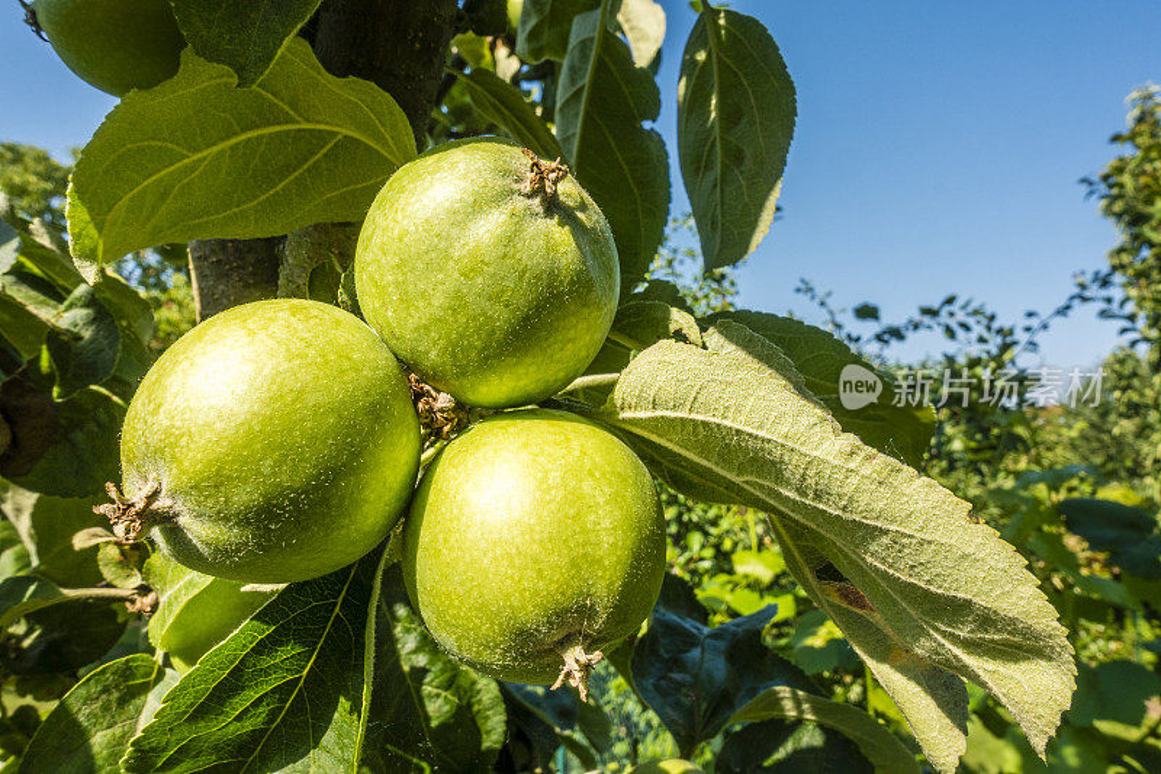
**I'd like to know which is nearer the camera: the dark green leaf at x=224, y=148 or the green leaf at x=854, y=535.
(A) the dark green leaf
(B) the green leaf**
(B) the green leaf

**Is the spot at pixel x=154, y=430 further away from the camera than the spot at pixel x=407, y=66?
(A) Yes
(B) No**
(B) No

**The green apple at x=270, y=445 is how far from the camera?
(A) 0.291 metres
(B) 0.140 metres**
(B) 0.140 metres

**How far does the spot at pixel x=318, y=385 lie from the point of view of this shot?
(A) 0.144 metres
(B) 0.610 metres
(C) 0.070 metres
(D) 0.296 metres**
(A) 0.144 metres

